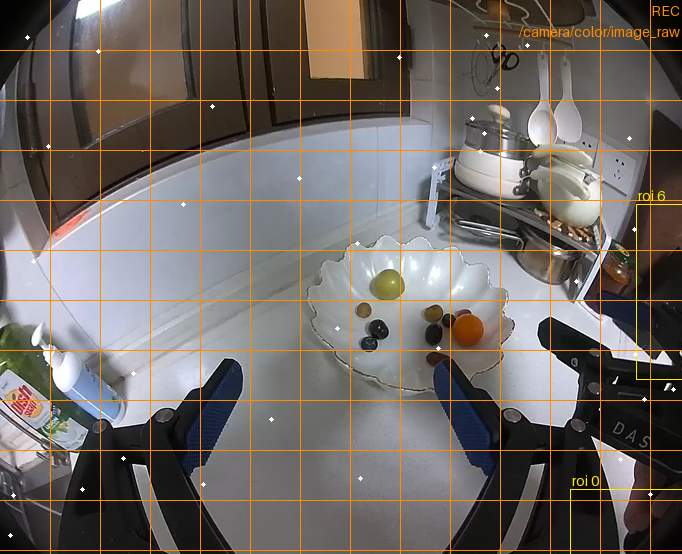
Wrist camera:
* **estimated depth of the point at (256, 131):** 14.3 in.
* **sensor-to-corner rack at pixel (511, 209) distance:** 16.4 in.
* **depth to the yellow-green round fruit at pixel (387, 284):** 15.1 in.
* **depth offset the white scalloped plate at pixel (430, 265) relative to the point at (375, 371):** 4.7 in.
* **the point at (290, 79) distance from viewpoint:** 13.5 in.
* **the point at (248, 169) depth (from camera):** 12.9 in.
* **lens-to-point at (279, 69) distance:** 12.7 in.
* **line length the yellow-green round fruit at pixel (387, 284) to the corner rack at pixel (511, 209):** 11.8 in.
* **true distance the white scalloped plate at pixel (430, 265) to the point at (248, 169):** 12.8 in.
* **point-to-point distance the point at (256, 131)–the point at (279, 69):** 4.7 in.
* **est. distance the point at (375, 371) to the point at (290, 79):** 18.4 in.
